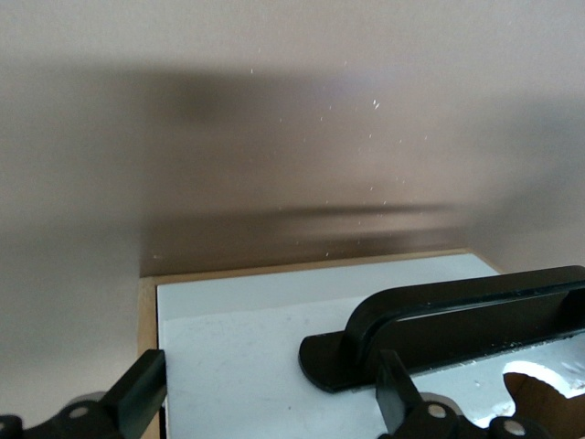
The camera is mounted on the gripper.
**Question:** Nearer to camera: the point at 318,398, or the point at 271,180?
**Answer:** point at 318,398

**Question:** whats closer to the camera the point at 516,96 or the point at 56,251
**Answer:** point at 56,251

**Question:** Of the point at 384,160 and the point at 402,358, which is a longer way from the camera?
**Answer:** point at 384,160

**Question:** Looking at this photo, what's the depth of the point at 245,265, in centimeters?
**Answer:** 31.3

